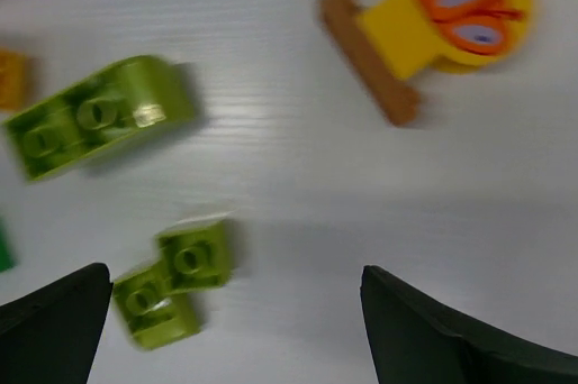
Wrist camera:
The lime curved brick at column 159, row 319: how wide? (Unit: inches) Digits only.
1.4
